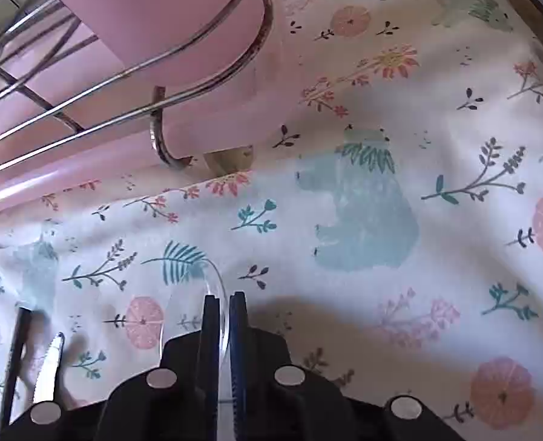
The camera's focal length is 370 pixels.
Tell me the distance between the camera and pixel (296, 319). (Unit: centimetres)

12.4

Need to know the nearer one: the cloth @ (410, 140) or pixel (422, 393).

pixel (422, 393)

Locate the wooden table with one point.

not in frame

Could you estimate how far pixel (3, 57) is from the camera? (Unit: centimetres)

20.7

